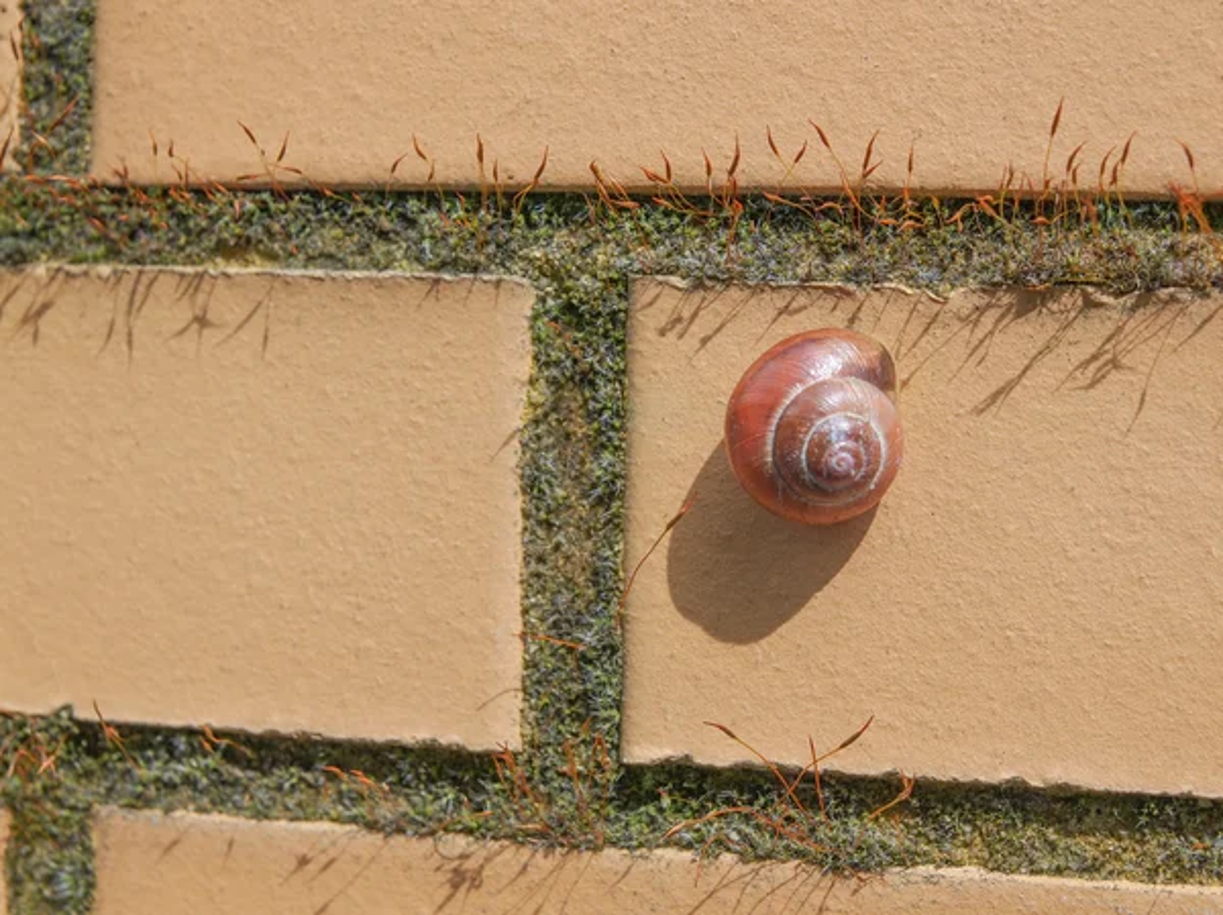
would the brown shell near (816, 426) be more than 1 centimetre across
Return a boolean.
True
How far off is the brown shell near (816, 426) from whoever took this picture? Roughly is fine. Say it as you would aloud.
Twenty-two centimetres
